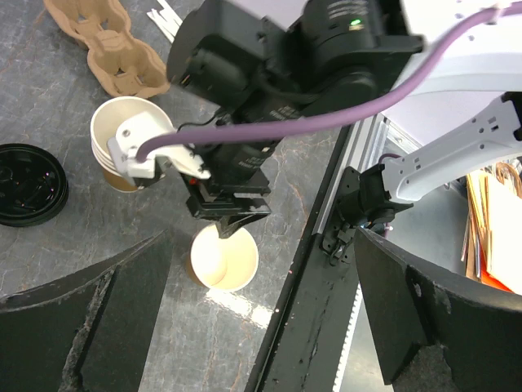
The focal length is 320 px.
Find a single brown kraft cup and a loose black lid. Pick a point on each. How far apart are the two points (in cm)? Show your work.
Single brown kraft cup: at (224, 261), depth ≈ 47.7 cm
Loose black lid: at (28, 184), depth ≈ 37.2 cm
Offset in the image plane ≈ 24.4 cm
Depth offset = 47.7 - 37.2 = 10.5 cm
Distance = sqrt(offset in the image plane^2 + depth offset^2) = sqrt(24.4^2 + 10.5^2) = 26.6 cm
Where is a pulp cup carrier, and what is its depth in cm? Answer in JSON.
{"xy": [107, 45], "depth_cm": 47.3}
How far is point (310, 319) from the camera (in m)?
0.52
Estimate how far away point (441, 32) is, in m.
0.21
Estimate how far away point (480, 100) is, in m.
0.67
